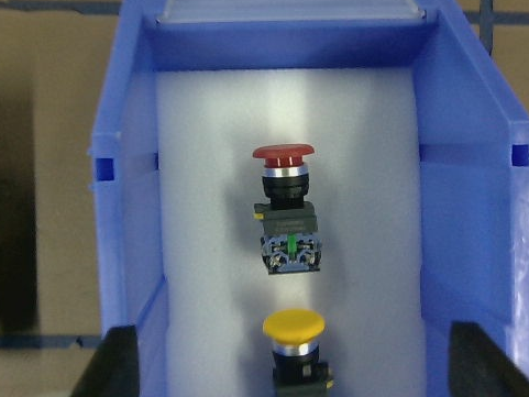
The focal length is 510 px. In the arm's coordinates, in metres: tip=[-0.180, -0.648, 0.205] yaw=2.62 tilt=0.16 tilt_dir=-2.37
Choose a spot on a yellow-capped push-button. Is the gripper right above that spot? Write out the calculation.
Yellow-capped push-button: at (296, 327)
Where the gripper would land: (263, 258)
Offset right in the picture ~ 0.020 m
Offset up in the picture ~ -0.044 m
Picture right, in the arm's axes = (cos(yaw), sin(yaw)) = (cos(2.62), sin(2.62)) = (-0.867, 0.498)
Picture up, in the arm's axes = (-sin(yaw), cos(yaw)) = (-0.498, -0.867)
Move = offset right * picture right + offset up * picture up = 0.020 * (-0.867, 0.498) + (-0.044) * (-0.498, -0.867) = (0.005, 0.048) m
Goal = tip + move = (-0.180, -0.648) + (0.005, 0.048) = (-0.175, -0.600) m
Length of the move = sqrt(0.005**2 + 0.048**2) = 0.048 m
Lined up (within 0.02 m)? 0.048 >= 0.02, so no
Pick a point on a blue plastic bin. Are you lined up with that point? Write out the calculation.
Blue plastic bin: at (474, 128)
Where the gripper would land: (263, 258)
Offset right in the picture ~ 0.111 m
Offset up in the picture ~ 0.072 m
Picture right, in the arm's axes = (cos(yaw), sin(yaw)) = (cos(2.62), sin(2.62)) = (-0.867, 0.498)
Picture up, in the arm's axes = (-sin(yaw), cos(yaw)) = (-0.498, -0.867)
Move = offset right * picture right + offset up * picture up = 0.111 * (-0.867, 0.498) + 0.072 * (-0.498, -0.867) = (-0.132, -0.007) m
Goal = tip + move = (-0.180, -0.648) + (-0.132, -0.007) = (-0.312, -0.655) m
Length of the move = sqrt((-0.132)**2 + (-0.007)**2) = 0.132 m
Lined up (within 0.02 m)? 0.132 >= 0.02, so no
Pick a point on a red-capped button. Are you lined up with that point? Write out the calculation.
Red-capped button: at (286, 155)
Where the gripper would land: (263, 258)
Offset right in the picture ~ 0.016 m
Offset up in the picture ~ 0.061 m
Picture right, in the arm's axes = (cos(yaw), sin(yaw)) = (cos(2.62), sin(2.62)) = (-0.867, 0.498)
Picture up, in the arm's axes = (-sin(yaw), cos(yaw)) = (-0.498, -0.867)
Move = offset right * picture right + offset up * picture up = 0.016 * (-0.867, 0.498) + 0.061 * (-0.498, -0.867) = (-0.044, -0.045) m
Goal = tip + move = (-0.180, -0.648) + (-0.044, -0.045) = (-0.224, -0.693) m
Length of the move = sqrt((-0.044)**2 + (-0.045)**2) = 0.063 m
Lined up (within 0.02 m)? 0.063 >= 0.02, so no
